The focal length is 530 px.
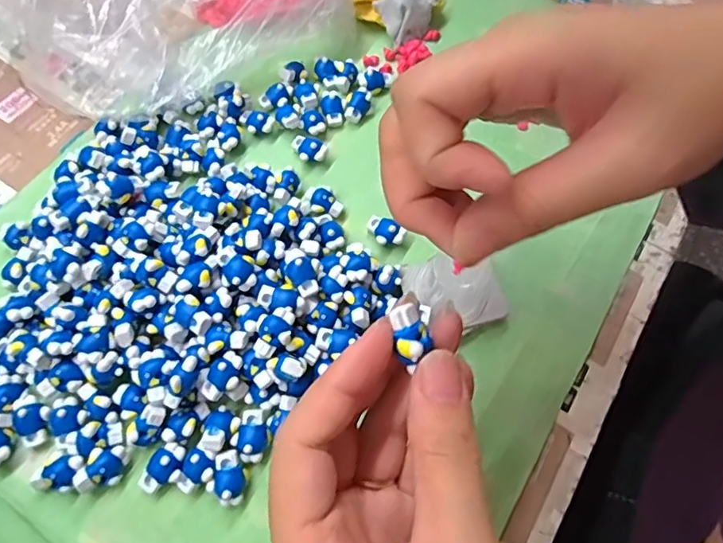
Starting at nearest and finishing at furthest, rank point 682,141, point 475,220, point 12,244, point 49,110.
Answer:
1. point 682,141
2. point 475,220
3. point 12,244
4. point 49,110

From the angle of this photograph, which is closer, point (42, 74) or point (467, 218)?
point (467, 218)

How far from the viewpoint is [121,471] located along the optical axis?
0.821 feet

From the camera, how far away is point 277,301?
25.5 cm

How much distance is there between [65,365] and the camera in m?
0.25

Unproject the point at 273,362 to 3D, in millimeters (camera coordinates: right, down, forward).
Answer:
(-39, 40, 250)

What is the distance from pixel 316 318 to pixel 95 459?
11.0 centimetres

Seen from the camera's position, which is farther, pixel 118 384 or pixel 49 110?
pixel 49 110

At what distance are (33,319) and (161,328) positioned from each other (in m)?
0.06

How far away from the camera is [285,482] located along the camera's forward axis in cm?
15.8

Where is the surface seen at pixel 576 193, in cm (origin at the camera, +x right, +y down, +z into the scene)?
(6.2, -2.3, 15.0)

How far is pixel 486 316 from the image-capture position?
27.5 cm

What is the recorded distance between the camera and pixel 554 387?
0.27 meters

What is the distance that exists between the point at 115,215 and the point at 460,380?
0.21 metres

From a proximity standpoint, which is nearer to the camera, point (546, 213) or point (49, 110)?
point (546, 213)

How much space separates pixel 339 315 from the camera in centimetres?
26.6

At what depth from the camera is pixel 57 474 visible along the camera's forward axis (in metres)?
0.24

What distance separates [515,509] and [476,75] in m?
0.20

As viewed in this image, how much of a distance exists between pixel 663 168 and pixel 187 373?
7.93 inches

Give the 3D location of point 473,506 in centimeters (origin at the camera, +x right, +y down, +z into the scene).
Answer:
(3.1, 6.3, 15.3)

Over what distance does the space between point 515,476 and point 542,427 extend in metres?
0.03

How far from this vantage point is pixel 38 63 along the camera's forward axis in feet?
1.08

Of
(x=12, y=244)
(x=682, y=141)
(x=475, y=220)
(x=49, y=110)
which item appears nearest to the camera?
(x=682, y=141)
